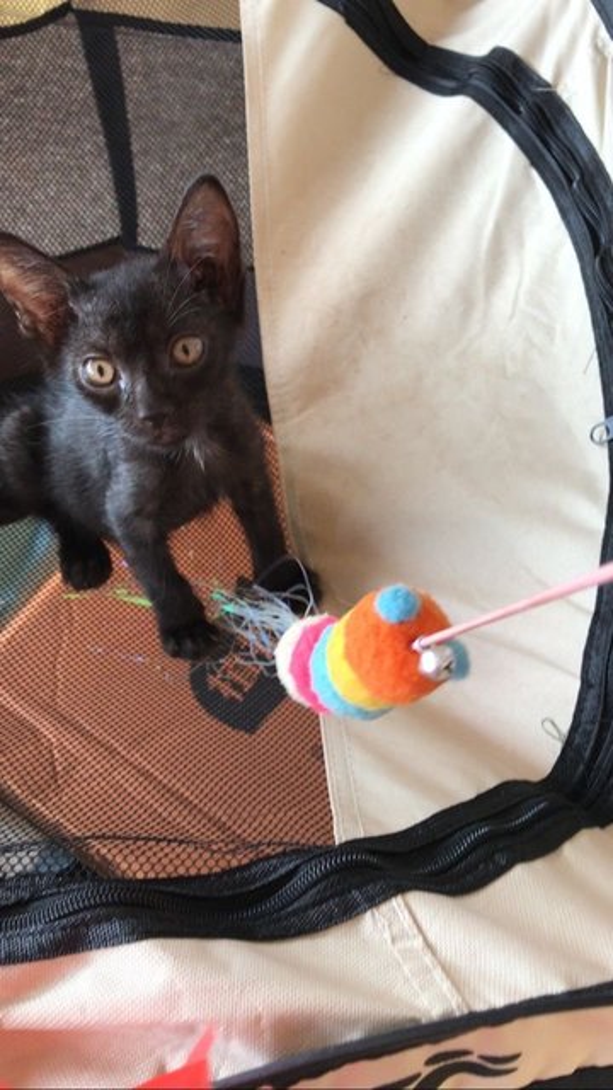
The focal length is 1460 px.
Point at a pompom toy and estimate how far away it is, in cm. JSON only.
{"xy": [351, 649], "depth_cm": 46.2}
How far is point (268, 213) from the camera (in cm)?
67.5
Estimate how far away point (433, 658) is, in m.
0.45
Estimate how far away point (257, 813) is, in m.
0.59
